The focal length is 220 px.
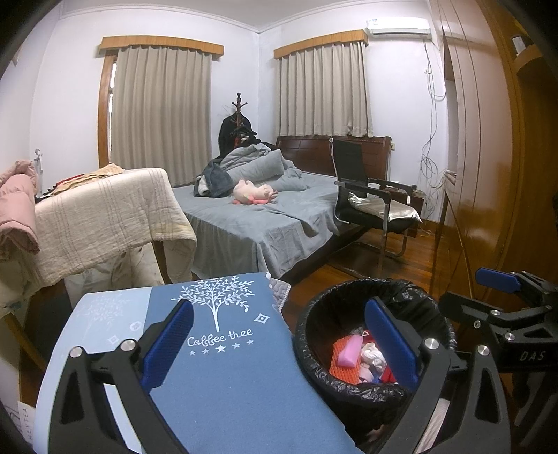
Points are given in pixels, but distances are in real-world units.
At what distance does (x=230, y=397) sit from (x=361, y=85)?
2.982 m

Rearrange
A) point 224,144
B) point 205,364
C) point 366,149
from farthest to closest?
point 224,144, point 366,149, point 205,364

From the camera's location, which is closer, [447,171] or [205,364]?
[205,364]

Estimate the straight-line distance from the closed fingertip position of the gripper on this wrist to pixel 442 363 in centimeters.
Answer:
10.1

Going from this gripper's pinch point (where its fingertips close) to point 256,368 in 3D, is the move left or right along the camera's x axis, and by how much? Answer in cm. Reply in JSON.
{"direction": "left", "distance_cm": 3.9}

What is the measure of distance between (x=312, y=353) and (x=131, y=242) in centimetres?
71.4

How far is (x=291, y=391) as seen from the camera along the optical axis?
0.273 m

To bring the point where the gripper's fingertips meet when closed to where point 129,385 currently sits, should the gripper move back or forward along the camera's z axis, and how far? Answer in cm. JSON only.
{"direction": "back", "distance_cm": 8.5}

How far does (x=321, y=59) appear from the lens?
218.2 cm

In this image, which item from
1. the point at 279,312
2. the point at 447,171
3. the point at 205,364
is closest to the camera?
the point at 205,364

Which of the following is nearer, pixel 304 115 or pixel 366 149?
pixel 366 149

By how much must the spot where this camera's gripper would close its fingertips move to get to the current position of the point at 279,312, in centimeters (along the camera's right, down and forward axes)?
(0.1, 13.5, 34.2)

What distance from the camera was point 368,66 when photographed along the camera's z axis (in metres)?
1.893

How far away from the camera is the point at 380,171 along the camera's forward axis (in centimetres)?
225.3

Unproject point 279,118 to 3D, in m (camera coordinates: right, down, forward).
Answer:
(0.000, -1.863, 2.963)

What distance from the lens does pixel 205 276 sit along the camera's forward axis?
143.8 cm

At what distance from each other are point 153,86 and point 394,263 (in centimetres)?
327.9

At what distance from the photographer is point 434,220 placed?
80.53 inches

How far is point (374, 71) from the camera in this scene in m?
1.882

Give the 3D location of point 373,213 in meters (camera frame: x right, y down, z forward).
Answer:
(0.594, -0.152, 1.253)

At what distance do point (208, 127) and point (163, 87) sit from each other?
3.103ft

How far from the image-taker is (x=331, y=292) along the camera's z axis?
18.97 inches

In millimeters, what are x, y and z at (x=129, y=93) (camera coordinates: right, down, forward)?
(-1777, -1715, 1627)

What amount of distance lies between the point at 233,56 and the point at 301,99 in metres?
1.435

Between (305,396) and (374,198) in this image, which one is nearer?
(305,396)

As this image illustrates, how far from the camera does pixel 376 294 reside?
19.43 inches

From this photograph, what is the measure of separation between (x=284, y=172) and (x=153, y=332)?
188.8cm
